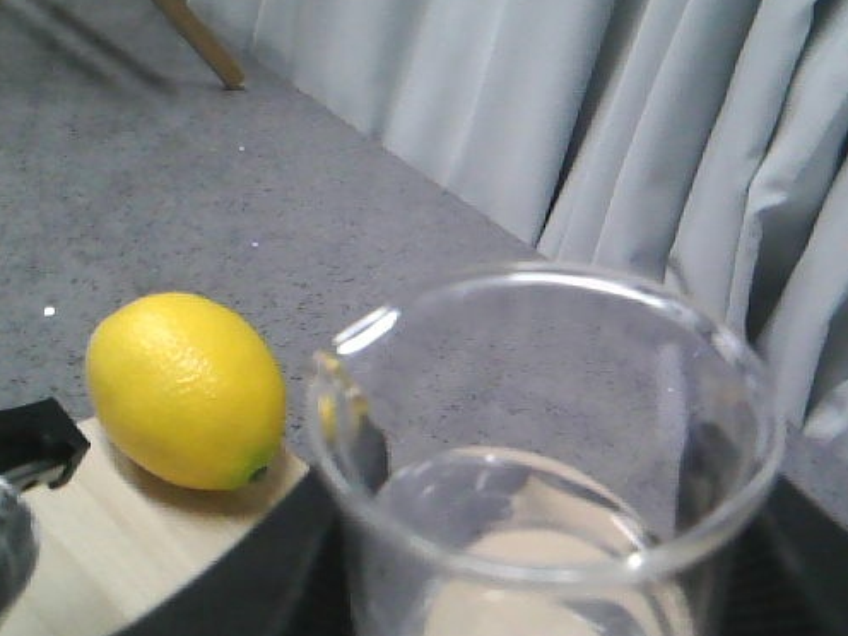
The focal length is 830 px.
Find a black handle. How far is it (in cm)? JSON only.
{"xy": [36, 445], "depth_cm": 22.1}
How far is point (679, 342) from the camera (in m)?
0.10
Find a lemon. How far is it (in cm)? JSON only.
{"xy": [183, 380], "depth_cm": 30.3}
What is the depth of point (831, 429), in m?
0.56
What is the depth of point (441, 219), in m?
0.67
